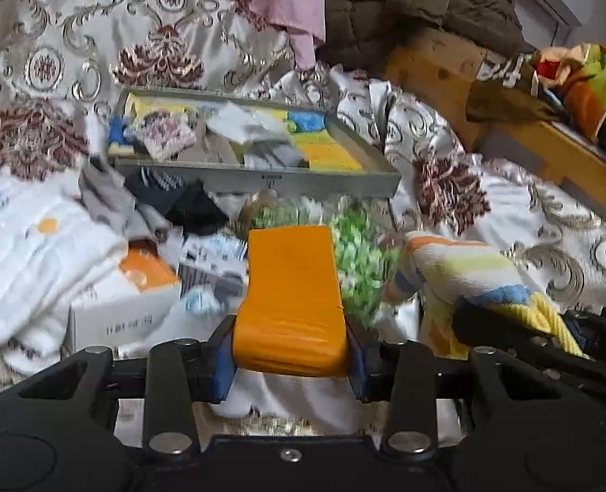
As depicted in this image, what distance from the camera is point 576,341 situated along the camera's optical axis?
0.151 m

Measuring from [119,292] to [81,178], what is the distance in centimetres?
10.1

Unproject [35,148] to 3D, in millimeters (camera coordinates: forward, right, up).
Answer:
(362, -287, 102)

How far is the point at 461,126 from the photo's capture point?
713 mm

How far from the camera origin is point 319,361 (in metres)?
0.125

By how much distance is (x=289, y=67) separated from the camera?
78.8 cm

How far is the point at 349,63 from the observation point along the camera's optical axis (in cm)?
88.7

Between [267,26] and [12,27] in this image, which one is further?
[267,26]

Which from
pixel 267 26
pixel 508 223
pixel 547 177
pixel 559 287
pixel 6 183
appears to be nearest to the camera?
pixel 6 183

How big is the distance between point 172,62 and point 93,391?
0.673m

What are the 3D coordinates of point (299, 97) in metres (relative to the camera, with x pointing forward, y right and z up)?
(0.733, -0.006, 0.278)

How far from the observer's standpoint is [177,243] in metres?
0.315

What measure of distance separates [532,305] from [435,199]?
0.381 meters

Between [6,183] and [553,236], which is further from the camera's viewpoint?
[553,236]

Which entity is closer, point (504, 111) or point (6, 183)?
point (6, 183)

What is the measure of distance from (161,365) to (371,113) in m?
0.693

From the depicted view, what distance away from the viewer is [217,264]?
1.058ft

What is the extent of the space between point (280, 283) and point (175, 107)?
0.514 meters

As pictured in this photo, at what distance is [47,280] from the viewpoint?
190mm

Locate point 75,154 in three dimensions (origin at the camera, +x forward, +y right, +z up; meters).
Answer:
(0.390, -0.249, 0.098)

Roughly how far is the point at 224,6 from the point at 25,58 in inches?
15.70

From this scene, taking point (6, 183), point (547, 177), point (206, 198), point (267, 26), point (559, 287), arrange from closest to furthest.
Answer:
point (6, 183)
point (206, 198)
point (559, 287)
point (547, 177)
point (267, 26)

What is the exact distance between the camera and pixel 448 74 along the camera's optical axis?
0.739 m
